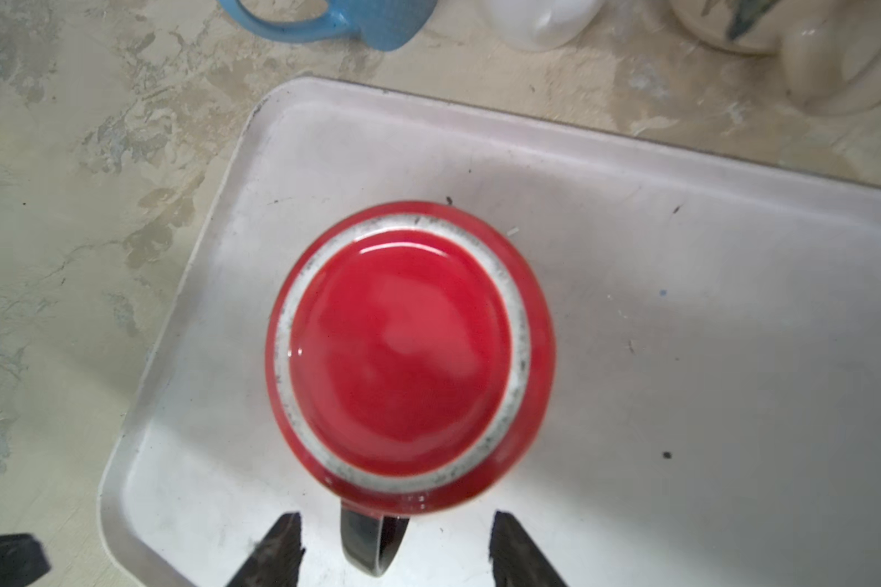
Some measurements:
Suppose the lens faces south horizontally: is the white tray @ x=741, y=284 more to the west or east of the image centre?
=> West
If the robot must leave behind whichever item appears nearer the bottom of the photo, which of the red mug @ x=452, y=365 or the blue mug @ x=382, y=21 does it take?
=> The blue mug
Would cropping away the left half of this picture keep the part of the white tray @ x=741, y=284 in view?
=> Yes
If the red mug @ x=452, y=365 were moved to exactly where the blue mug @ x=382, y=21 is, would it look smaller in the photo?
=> Yes
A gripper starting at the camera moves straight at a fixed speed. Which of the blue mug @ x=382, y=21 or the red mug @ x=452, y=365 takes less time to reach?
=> The red mug
